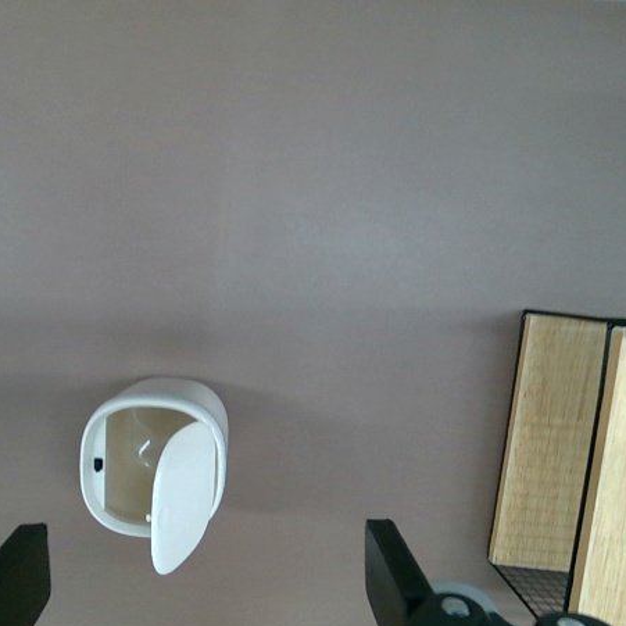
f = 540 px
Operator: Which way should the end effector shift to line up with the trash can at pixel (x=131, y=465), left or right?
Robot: left
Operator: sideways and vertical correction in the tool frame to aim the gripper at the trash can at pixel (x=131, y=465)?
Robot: left: 4.5 in / down: 5.4 in
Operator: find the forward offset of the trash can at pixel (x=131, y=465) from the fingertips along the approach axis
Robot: 15.4 in
